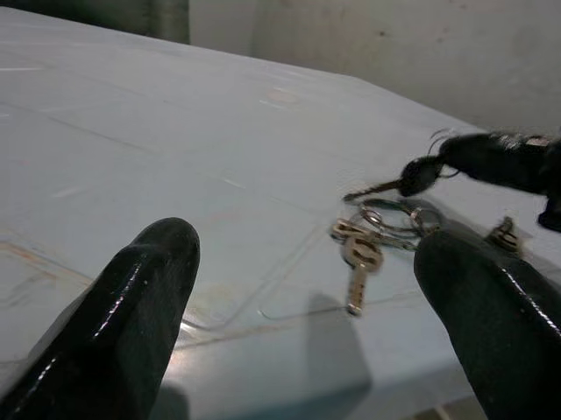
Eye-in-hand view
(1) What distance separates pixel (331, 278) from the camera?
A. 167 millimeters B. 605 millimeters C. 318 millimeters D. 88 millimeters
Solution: A
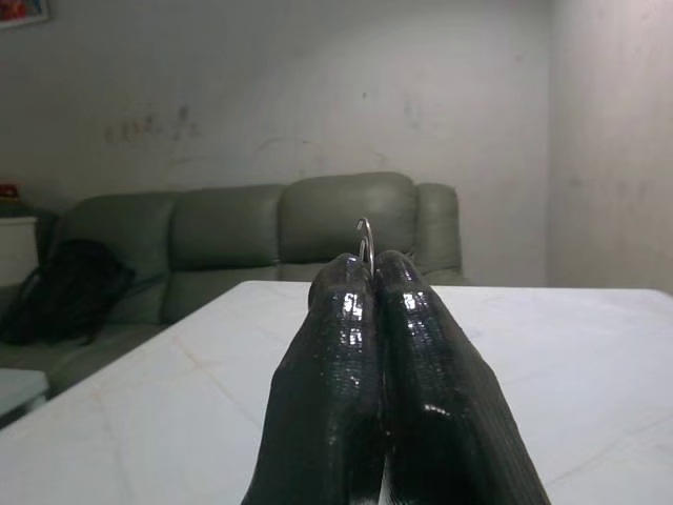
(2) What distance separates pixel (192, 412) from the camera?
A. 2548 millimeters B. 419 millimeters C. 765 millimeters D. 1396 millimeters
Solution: B
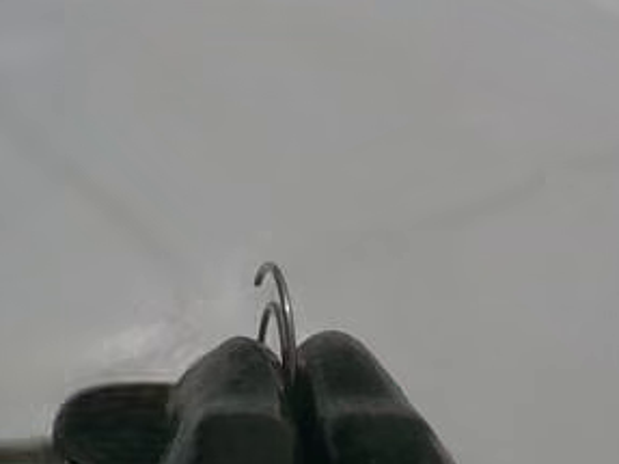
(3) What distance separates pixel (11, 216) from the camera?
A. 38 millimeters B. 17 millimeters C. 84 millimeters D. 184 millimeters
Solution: D
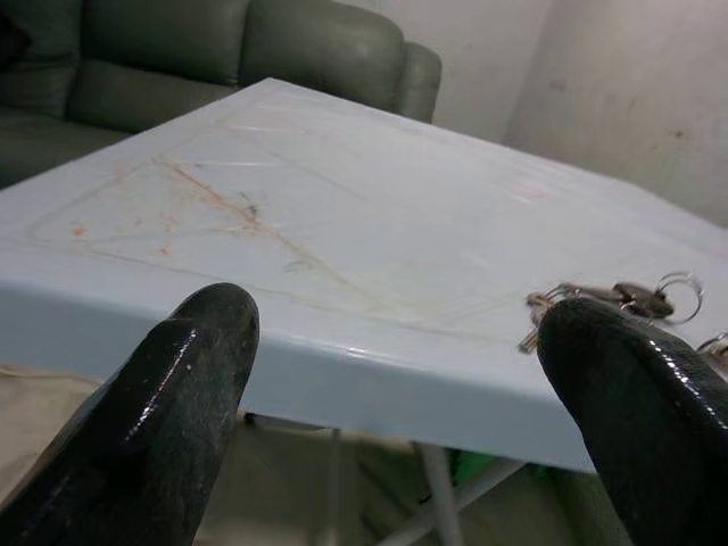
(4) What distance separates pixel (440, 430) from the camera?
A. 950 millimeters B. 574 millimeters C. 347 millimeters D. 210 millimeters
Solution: D
